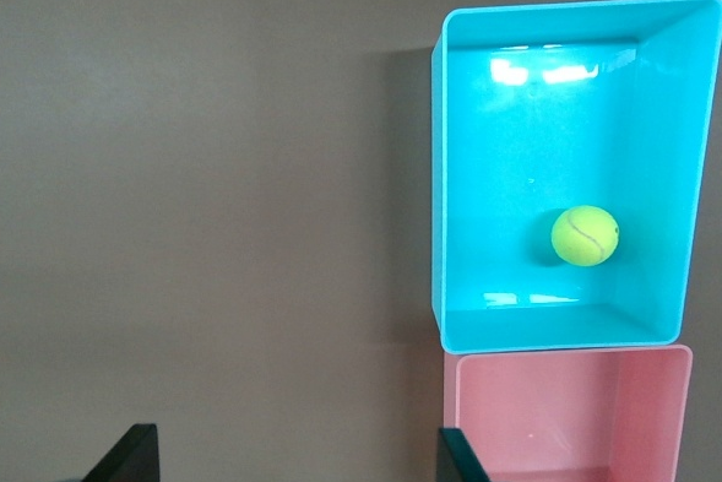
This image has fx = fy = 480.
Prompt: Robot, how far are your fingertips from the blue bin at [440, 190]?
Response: 34.5 cm

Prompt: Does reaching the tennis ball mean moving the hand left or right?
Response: Right

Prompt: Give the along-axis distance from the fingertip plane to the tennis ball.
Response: 33.4 cm

